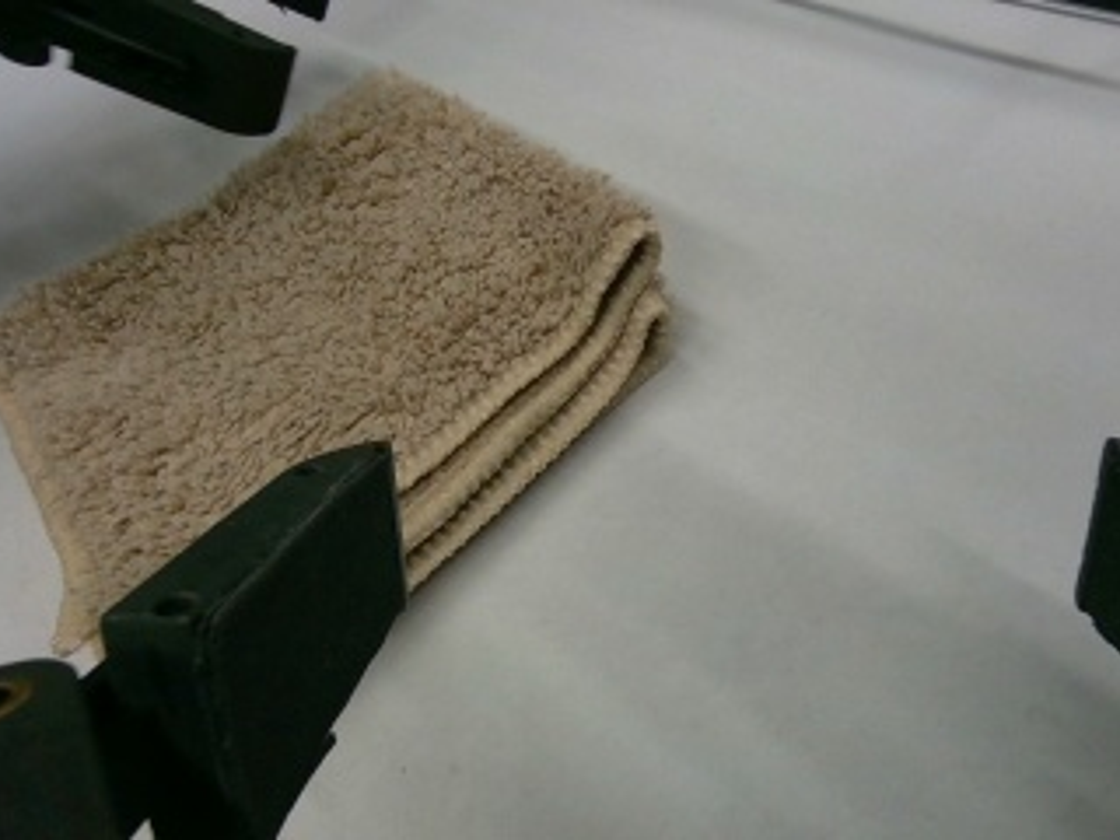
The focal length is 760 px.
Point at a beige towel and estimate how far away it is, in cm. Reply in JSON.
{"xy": [400, 295], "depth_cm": 16.2}
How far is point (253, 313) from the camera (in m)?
0.17
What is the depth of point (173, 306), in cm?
17.7
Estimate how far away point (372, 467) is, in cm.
8.6
